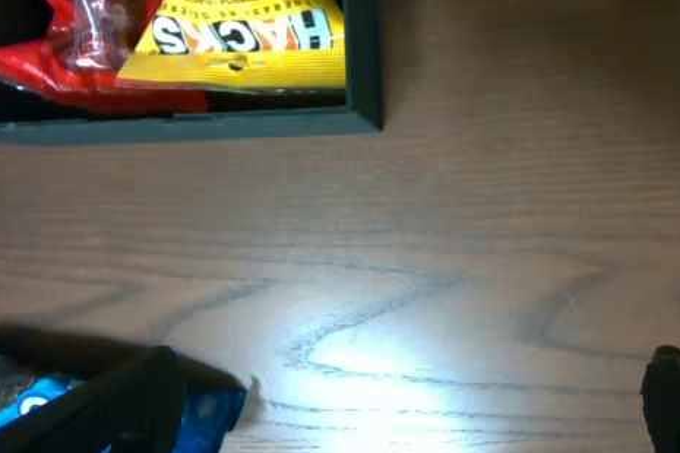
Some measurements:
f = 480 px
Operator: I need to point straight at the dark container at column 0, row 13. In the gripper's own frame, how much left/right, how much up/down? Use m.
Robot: Move the gripper 0.214 metres to the left and 0.063 metres up.
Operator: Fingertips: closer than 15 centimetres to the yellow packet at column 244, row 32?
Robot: no
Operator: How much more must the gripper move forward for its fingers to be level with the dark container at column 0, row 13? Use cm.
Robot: Approx. 19.1 centimetres.
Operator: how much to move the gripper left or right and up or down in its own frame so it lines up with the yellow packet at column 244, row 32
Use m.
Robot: To line the gripper up with the yellow packet at column 244, row 32 in its own frame, it should move 0.079 metres to the left and 0.055 metres up.
